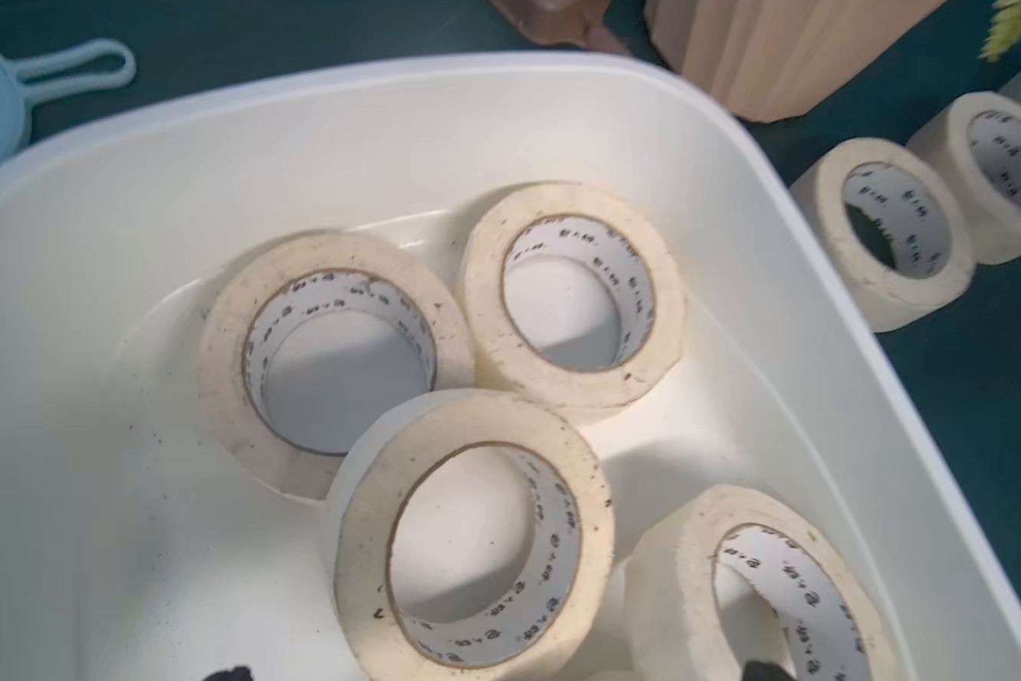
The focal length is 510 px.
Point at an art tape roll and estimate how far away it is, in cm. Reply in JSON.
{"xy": [869, 176], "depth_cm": 33.8}
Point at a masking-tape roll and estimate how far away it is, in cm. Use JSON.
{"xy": [736, 528], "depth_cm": 22.4}
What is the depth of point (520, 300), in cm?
27.8
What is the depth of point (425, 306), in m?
0.228
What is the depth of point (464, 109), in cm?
22.4
